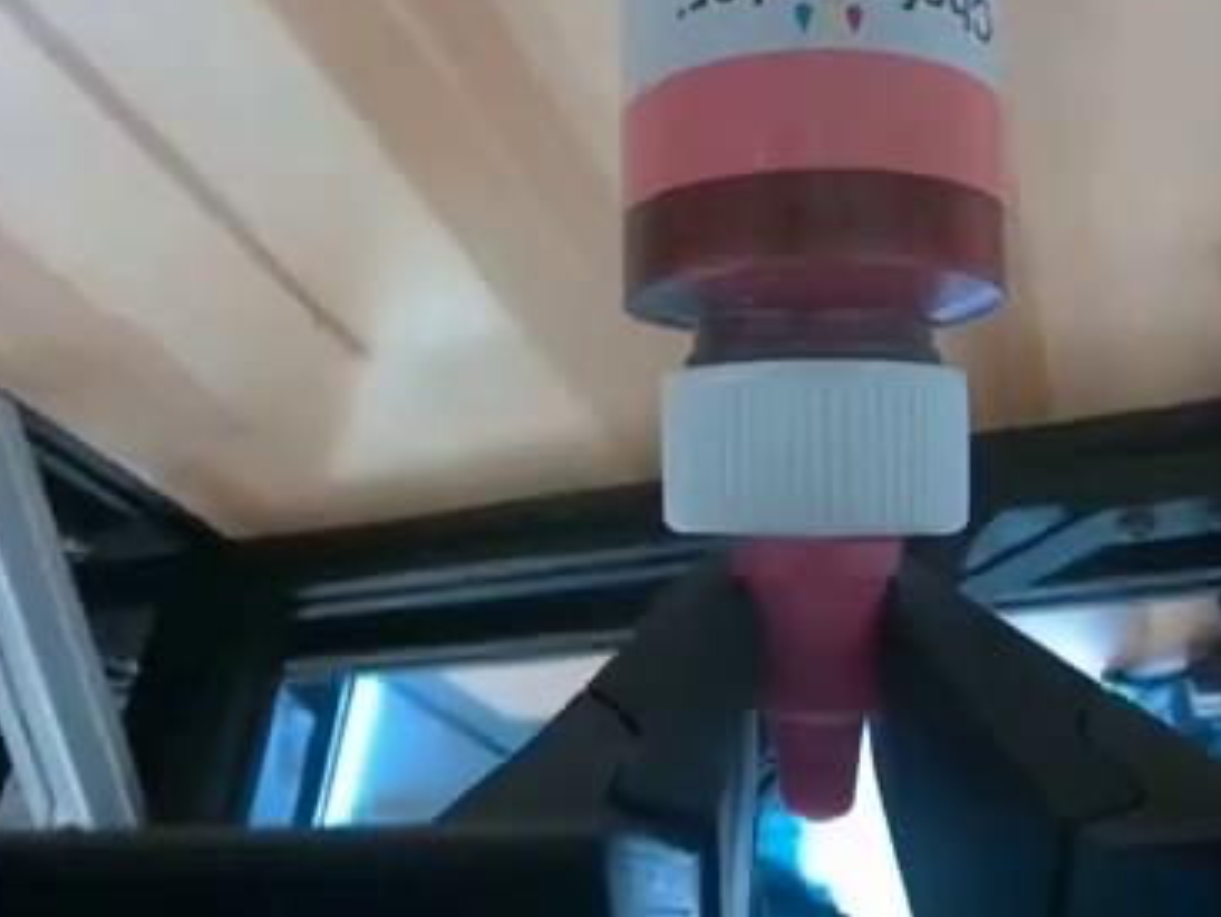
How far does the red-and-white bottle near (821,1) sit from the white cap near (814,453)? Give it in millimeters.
Roughly 37 mm.

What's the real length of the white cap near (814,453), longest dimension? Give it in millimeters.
Approximately 27 mm.

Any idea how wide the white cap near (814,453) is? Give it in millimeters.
It's about 15 mm across.

